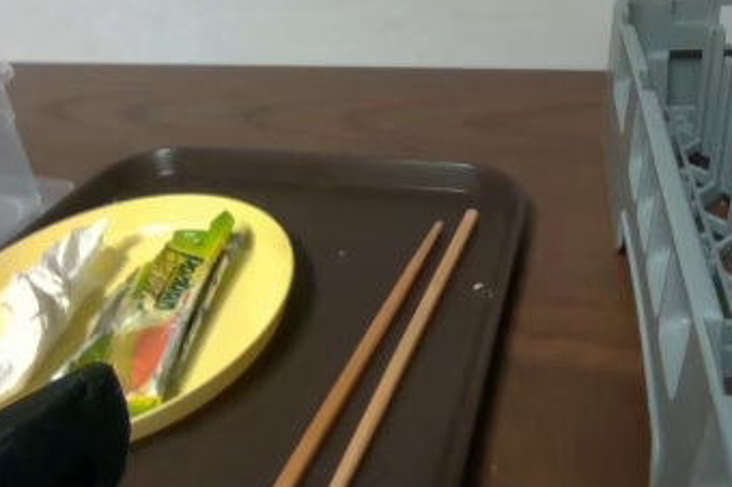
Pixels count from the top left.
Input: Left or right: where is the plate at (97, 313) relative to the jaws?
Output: left
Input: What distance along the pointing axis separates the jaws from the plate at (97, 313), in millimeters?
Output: 220 mm
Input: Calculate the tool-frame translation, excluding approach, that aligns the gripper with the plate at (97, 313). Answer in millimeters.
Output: 185 mm to the left, 145 mm down
